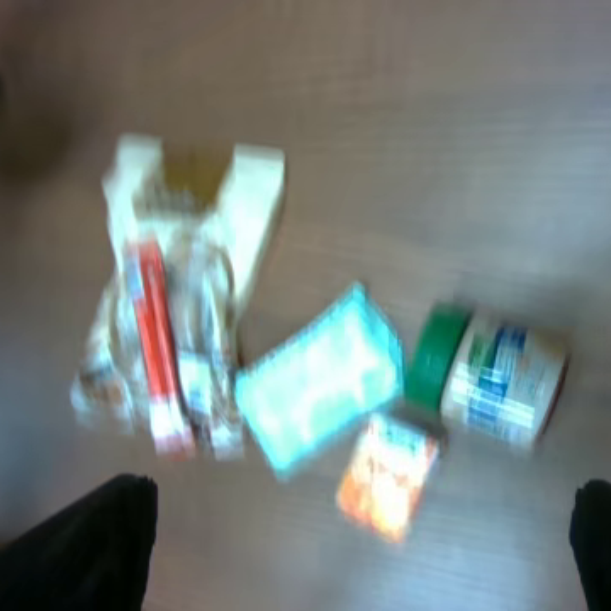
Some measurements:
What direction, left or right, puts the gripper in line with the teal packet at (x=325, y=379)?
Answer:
left
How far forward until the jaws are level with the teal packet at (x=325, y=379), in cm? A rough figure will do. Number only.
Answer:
26
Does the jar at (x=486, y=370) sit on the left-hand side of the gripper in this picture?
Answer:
no
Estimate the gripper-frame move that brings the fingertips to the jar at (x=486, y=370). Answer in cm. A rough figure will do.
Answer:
right: 7, down: 10, forward: 20
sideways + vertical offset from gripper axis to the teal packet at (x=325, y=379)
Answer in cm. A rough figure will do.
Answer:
left: 3, down: 14
